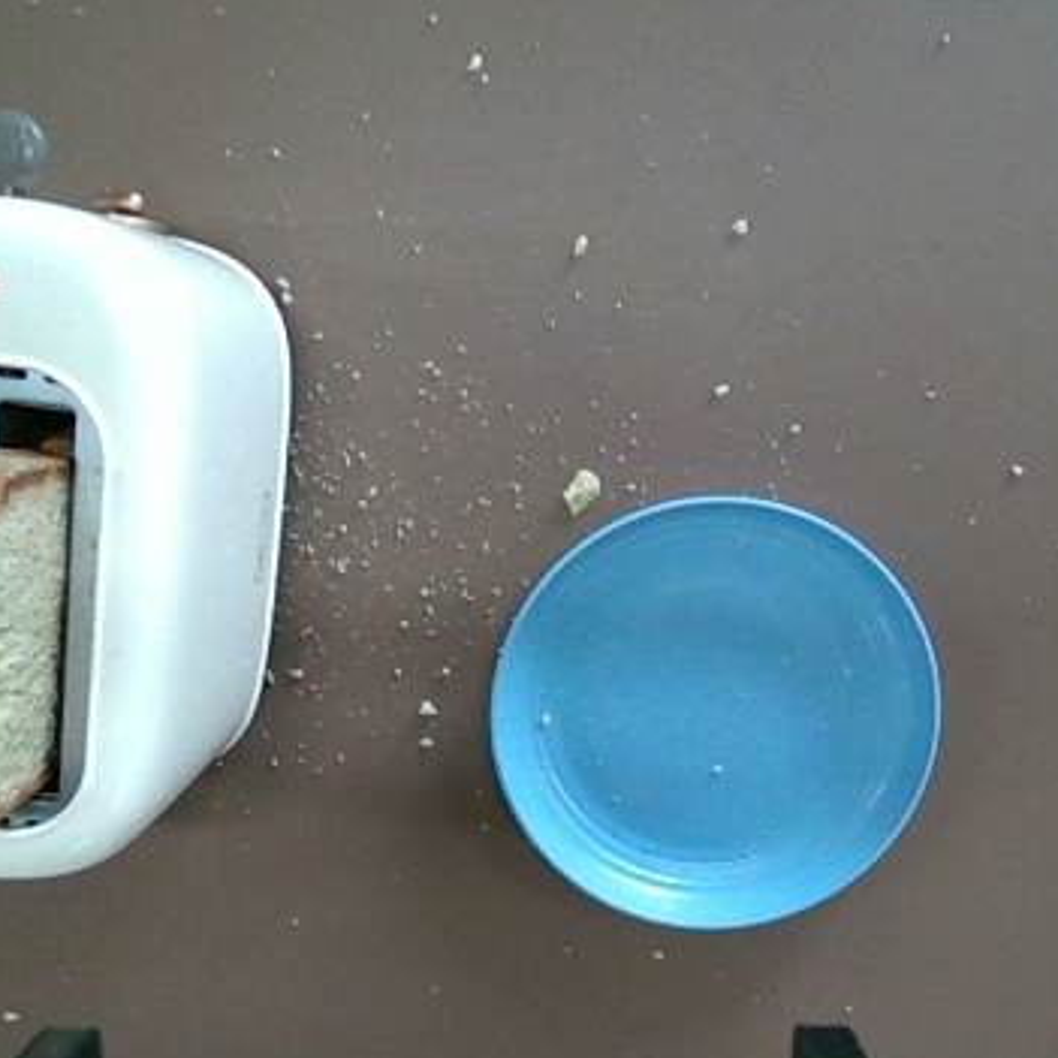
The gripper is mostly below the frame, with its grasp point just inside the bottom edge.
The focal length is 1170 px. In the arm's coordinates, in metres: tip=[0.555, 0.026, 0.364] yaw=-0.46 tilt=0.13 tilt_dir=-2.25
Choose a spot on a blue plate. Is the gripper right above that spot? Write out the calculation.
Blue plate: at (712, 703)
Where the gripper would land: (524, 574)
Error right in the image ≈ 0.084 m
Error up in the image ≈ -0.060 m
Image right, in the arm's axes = (cos(yaw), sin(yaw)) = (cos(-0.46), sin(-0.46)) = (0.896, -0.444)
Image up, in the arm's axes = (-sin(yaw), cos(yaw)) = (0.444, 0.896)
Move = error right × image right + error up × image up = 0.084 × (0.896, -0.444) + (-0.060) × (0.444, 0.896) = (0.049, -0.091) m
New position = tip + move = (0.555, 0.026) + (0.049, -0.091) = (0.604, -0.065) m
Length of the move = √(0.049² + (-0.091)²) = 0.103 m
Lined up (within 0.02 m)? 0.103 ≥ 0.02, so no
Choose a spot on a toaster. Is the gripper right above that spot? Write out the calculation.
Toaster: at (10, 318)
Where the gripper would land: (524, 574)
Error right in the image ≈ -0.149 m
Error up in the image ≈ 0.111 m
Image right, in the arm's axes = (cos(yaw), sin(yaw)) = (cos(-0.46), sin(-0.46)) = (0.896, -0.444)
Image up, in the arm's axes = (-sin(yaw), cos(yaw)) = (0.444, 0.896)
Move = error right × image right + error up × image up = -0.149 × (0.896, -0.444) + 0.111 × (0.444, 0.896) = (-0.084, 0.166) m
New position = tip + move = (0.555, 0.026) + (-0.084, 0.166) = (0.471, 0.192) m
Length of the move = √((-0.084)² + 0.166²) = 0.186 m
Lined up (within 0.02 m)? 0.186 ≥ 0.02, so no
